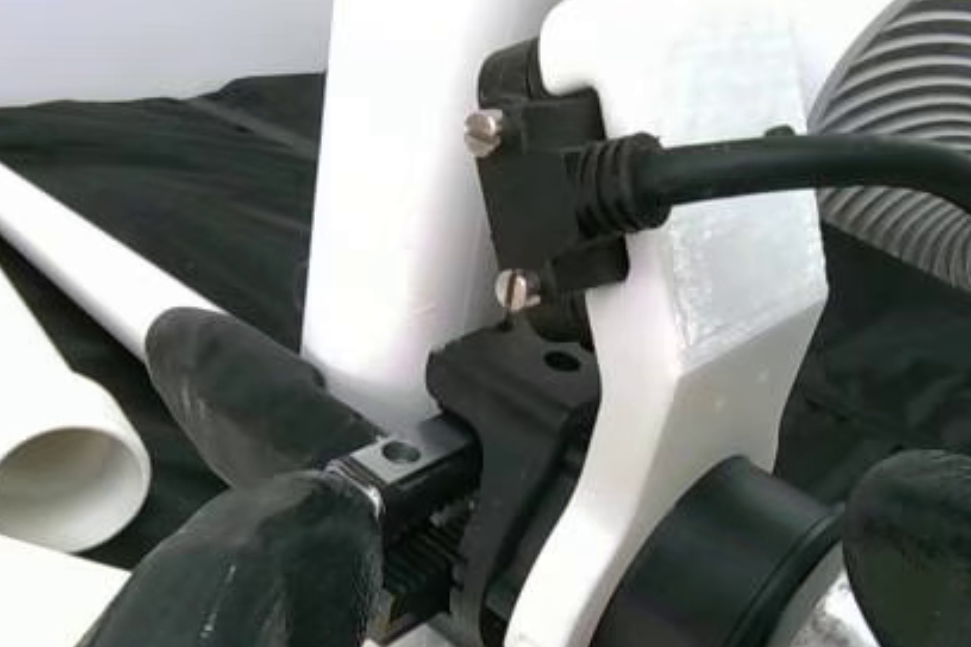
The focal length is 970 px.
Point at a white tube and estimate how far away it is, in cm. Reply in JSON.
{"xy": [122, 291], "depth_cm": 38.6}
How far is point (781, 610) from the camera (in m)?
0.14
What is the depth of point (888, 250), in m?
0.50
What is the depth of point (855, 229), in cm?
49.3
